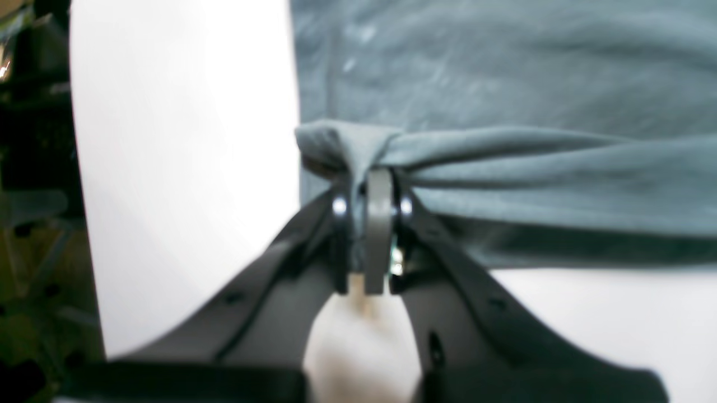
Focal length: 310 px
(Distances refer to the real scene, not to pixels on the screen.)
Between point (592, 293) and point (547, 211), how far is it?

About 2.2 inches.

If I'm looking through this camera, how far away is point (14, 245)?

About 45.5 inches.

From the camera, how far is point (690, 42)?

About 5.1 inches.

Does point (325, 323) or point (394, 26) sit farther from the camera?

Point (325, 323).

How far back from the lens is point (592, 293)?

About 6.1 inches.

